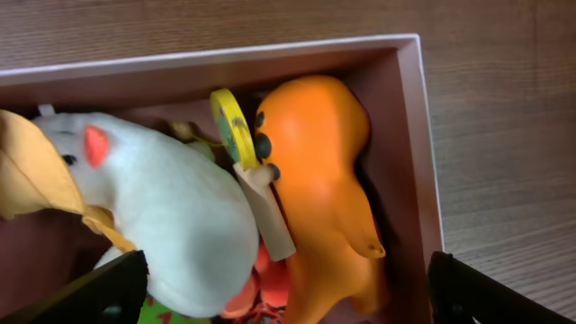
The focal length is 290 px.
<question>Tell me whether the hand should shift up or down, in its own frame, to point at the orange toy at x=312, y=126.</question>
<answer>Up</answer>
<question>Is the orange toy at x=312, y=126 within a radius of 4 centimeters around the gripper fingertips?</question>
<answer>No</answer>
